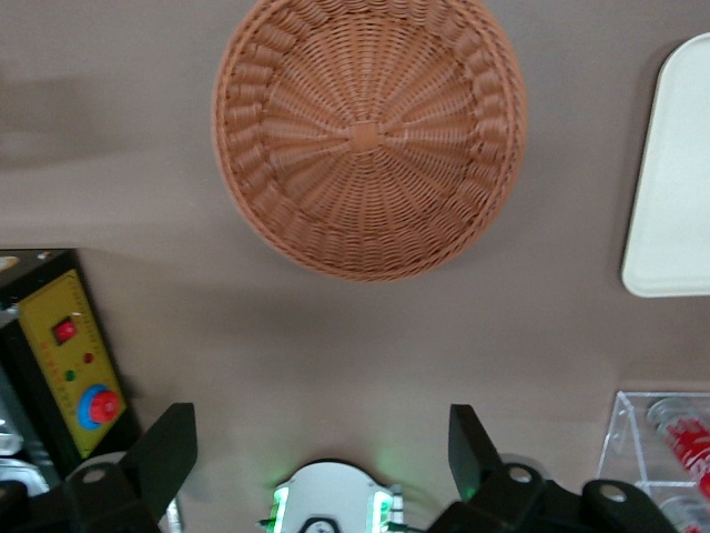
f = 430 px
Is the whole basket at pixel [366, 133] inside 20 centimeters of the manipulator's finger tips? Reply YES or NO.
NO.
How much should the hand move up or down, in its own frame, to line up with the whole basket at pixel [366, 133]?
Up: 14.5 centimeters.
